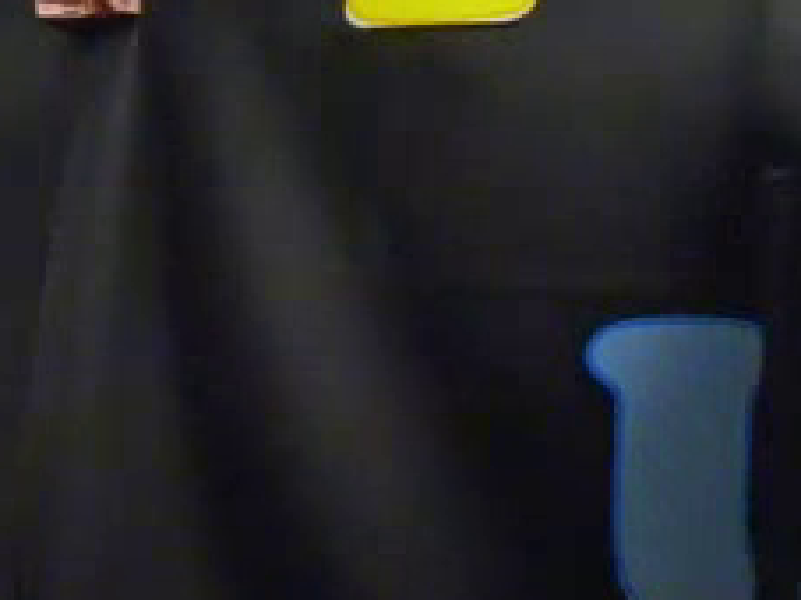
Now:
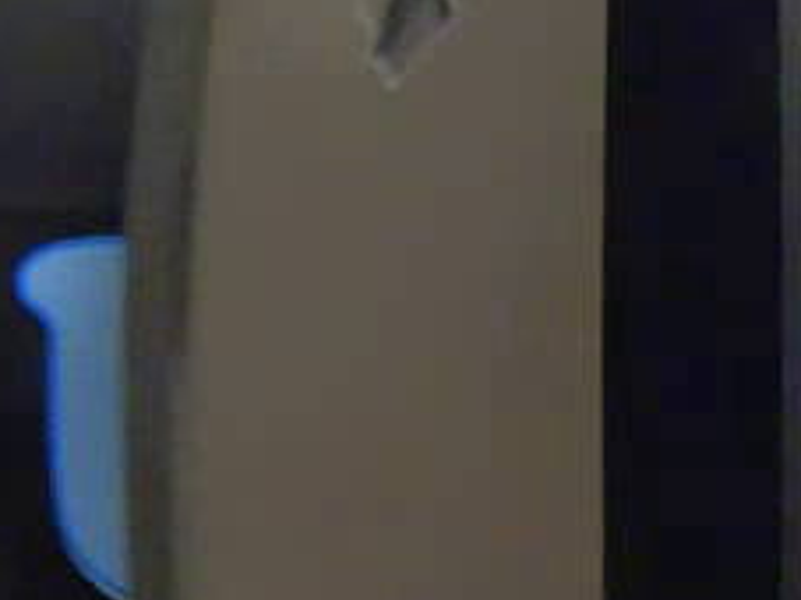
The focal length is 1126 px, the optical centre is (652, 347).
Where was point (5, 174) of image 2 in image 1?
[567, 259]
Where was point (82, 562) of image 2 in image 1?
out of view
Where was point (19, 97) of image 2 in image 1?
[580, 188]
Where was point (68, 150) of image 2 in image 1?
[631, 238]
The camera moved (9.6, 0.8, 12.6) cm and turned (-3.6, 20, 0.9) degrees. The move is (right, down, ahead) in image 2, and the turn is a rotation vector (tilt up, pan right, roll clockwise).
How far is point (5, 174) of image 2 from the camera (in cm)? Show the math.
In image 1: (567, 259)
Lens distortion: too large to triangulate
Depth by eye ≈ 76.4 cm
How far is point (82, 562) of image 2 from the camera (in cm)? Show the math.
In image 1: out of view, so can't triangulate
Depth by eye ≈ 77.5 cm
